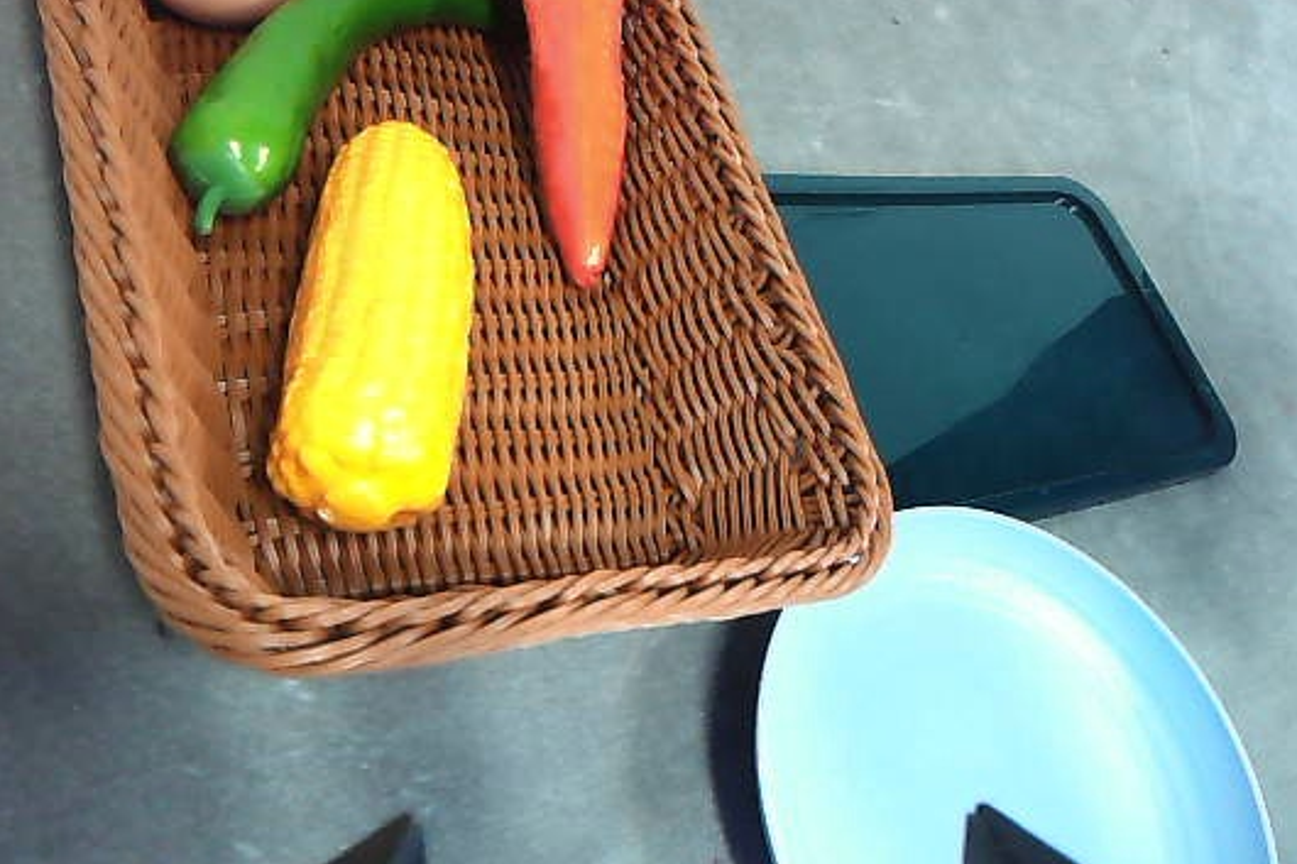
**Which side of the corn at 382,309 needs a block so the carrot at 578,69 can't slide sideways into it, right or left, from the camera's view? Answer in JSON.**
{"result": "right"}

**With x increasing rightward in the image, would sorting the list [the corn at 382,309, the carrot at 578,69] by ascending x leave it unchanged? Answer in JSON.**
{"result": "yes"}

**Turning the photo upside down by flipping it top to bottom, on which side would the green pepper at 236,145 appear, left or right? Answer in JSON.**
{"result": "left"}

